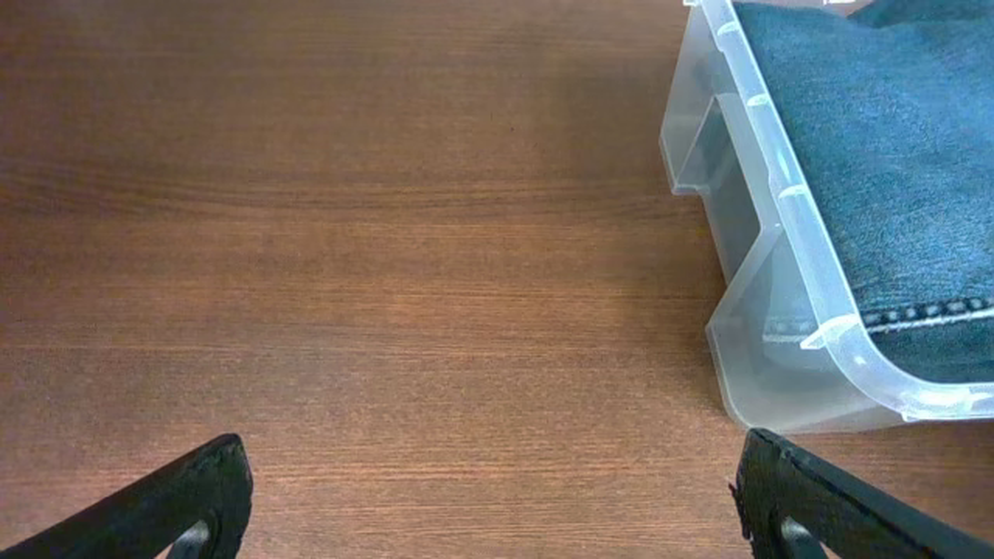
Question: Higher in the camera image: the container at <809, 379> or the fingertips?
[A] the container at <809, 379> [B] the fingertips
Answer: A

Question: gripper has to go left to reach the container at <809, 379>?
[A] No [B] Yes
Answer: A

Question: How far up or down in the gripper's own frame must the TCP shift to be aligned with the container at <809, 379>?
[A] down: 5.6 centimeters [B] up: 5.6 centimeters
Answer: A

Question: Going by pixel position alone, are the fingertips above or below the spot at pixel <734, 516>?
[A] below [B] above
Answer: B

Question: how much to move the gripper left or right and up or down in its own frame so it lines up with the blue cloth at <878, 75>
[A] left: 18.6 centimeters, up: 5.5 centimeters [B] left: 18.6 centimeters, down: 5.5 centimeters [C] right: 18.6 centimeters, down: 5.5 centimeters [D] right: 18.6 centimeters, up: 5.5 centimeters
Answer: D

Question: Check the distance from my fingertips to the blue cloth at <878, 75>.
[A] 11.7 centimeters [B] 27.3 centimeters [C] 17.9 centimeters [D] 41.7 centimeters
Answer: B

